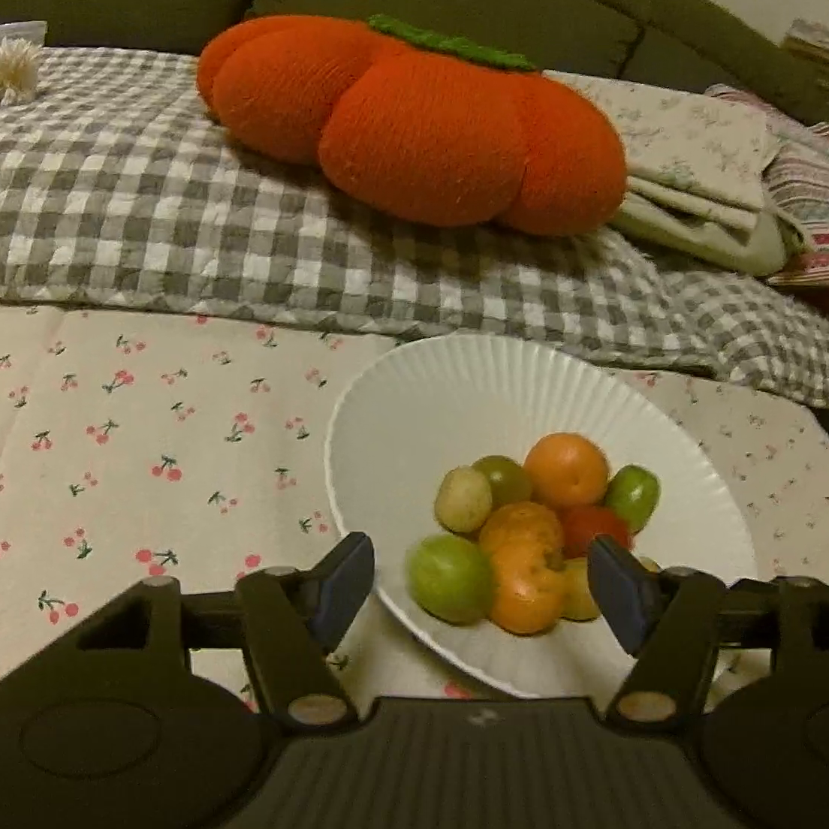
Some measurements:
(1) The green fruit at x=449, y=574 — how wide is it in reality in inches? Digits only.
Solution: 1.2
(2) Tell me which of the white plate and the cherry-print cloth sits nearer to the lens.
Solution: cherry-print cloth
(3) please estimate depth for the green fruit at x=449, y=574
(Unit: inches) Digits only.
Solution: 7.1
